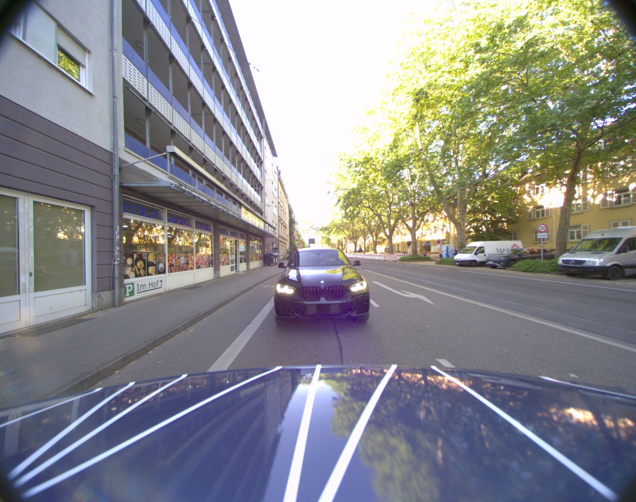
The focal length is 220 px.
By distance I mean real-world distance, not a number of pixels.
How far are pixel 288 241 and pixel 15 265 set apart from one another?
4781 cm

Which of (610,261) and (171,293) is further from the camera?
(610,261)

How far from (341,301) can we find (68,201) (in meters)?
5.94

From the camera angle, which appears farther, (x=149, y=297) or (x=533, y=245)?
(x=533, y=245)

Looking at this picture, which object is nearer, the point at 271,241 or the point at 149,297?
the point at 149,297

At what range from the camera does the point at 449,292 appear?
332 inches

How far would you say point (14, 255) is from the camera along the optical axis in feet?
12.7

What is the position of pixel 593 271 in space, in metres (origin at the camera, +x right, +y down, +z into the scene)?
(13.41, 0.86, 10.92)

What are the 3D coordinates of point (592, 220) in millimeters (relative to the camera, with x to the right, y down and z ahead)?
(27020, -3214, 22119)

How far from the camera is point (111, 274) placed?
550cm

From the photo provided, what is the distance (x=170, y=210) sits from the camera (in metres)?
8.05

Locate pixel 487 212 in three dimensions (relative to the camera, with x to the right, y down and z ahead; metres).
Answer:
(23.52, -5.78, 31.24)

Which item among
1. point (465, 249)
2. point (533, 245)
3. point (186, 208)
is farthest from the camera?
point (533, 245)

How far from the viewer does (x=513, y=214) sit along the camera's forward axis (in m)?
28.4

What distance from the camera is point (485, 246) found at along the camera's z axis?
20.1 meters

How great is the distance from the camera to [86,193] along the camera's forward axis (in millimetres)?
4979

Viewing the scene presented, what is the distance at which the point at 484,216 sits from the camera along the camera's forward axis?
1402 inches

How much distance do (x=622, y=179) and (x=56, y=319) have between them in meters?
36.7

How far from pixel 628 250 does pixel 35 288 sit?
21925mm

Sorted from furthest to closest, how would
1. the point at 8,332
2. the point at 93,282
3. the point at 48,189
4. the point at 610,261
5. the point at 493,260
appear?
1. the point at 493,260
2. the point at 610,261
3. the point at 93,282
4. the point at 48,189
5. the point at 8,332

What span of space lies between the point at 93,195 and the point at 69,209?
23.9 inches

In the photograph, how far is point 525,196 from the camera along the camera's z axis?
2895 centimetres

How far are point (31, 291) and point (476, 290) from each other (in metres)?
12.4
